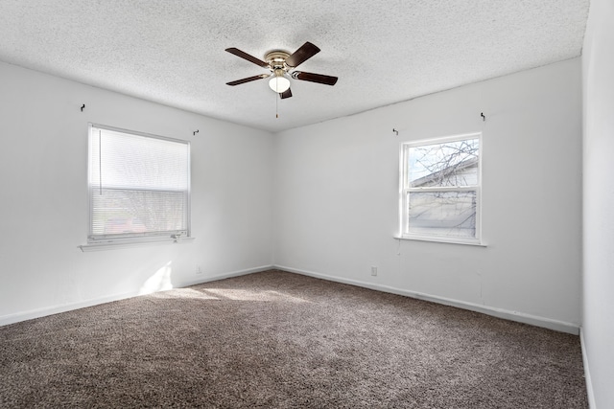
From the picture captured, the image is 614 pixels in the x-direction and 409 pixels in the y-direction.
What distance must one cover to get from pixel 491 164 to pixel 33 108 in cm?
476

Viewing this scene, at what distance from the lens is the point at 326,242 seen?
195 inches

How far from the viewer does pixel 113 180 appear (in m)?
3.80

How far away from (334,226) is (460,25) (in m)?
3.09

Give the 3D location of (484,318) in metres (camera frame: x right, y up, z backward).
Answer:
(1.80, -1.16, -3.22)

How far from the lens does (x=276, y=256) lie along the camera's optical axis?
5738 mm

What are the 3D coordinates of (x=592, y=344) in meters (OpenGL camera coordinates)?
(1.69, -0.83, -1.88)

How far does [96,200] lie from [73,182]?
308mm

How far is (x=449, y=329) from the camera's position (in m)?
2.94

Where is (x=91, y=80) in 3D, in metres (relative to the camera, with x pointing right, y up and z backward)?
(-2.36, 1.36, -3.47)

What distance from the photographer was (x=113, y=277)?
150 inches

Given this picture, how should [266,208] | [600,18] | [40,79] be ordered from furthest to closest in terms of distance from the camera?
[266,208]
[40,79]
[600,18]

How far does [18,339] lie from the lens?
106 inches

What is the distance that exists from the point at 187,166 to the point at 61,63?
1.82 meters

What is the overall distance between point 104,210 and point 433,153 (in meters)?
4.03

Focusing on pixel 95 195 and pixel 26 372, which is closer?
pixel 26 372

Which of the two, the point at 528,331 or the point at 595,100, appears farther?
the point at 528,331

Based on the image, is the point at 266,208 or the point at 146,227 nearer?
the point at 146,227

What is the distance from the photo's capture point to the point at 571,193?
2.86 metres

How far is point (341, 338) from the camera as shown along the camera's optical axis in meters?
2.76

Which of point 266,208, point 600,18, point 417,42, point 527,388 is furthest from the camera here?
point 266,208

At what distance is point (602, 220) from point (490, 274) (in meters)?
2.02

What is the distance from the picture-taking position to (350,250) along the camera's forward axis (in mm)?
4641
